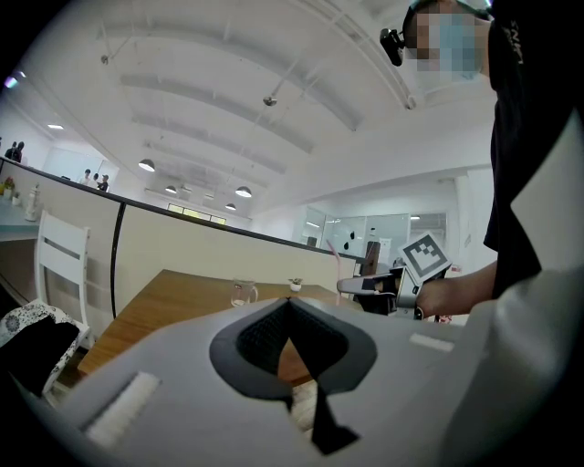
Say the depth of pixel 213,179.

16.8 feet

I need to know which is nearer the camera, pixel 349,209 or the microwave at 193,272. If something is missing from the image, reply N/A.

N/A

